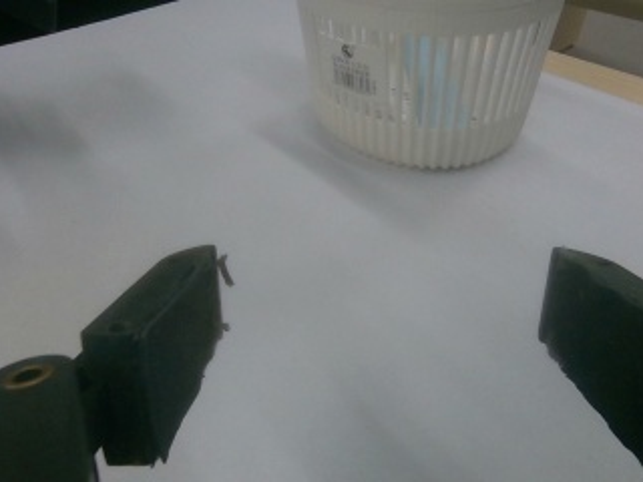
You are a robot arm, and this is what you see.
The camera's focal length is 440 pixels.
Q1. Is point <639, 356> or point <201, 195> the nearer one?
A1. Point <639, 356>

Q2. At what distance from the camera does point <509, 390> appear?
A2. 0.167 metres

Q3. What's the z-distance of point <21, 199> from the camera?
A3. 0.282 metres

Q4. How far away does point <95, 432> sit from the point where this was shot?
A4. 0.066 metres

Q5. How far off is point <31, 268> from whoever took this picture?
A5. 0.237 metres

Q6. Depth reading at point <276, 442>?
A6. 0.161 metres

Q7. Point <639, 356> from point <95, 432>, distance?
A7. 0.086 metres

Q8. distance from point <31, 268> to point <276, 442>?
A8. 0.168 metres

